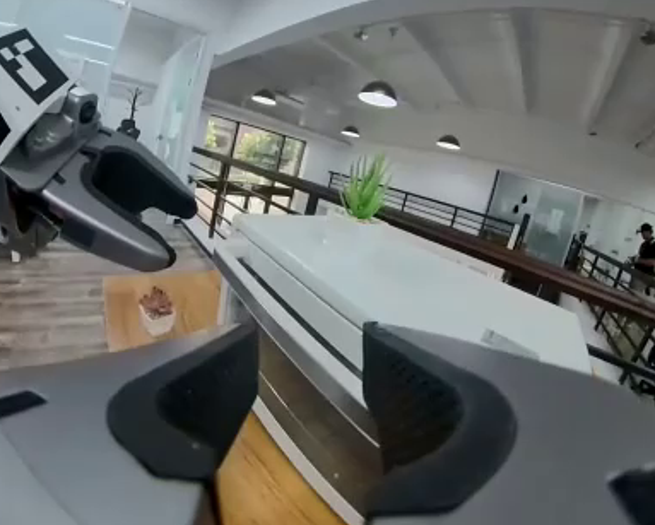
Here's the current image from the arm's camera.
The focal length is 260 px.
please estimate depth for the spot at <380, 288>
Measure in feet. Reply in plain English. The spot at <380, 288> sits about 0.8 ft away.
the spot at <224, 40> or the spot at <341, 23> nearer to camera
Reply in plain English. the spot at <341, 23>
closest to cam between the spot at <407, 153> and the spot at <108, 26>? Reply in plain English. The spot at <108, 26> is closer.
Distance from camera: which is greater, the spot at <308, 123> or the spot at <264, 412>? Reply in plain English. The spot at <308, 123> is further away.
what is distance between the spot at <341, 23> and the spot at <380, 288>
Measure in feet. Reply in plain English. The distance is about 6.2 ft.
